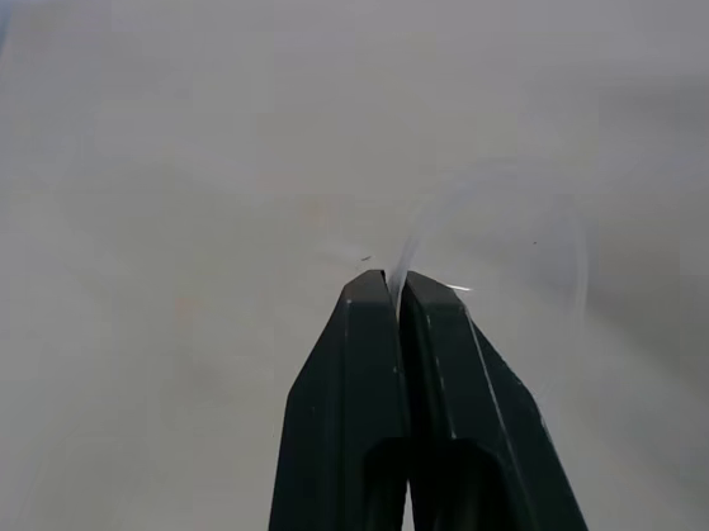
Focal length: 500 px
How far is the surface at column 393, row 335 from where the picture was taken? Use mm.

about 70 mm

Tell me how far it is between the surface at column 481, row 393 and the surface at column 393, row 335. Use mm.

about 14 mm

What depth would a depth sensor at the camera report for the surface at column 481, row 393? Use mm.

about 63 mm

